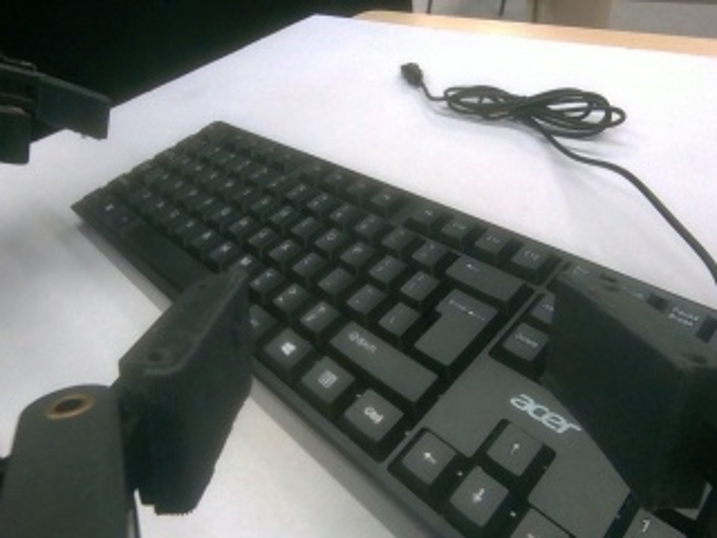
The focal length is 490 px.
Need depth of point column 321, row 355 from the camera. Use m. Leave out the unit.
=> 0.198
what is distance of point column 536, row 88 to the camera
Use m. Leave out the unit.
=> 0.378
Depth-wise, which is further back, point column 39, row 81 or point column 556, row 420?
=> point column 39, row 81
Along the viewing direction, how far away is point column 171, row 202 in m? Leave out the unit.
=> 0.302
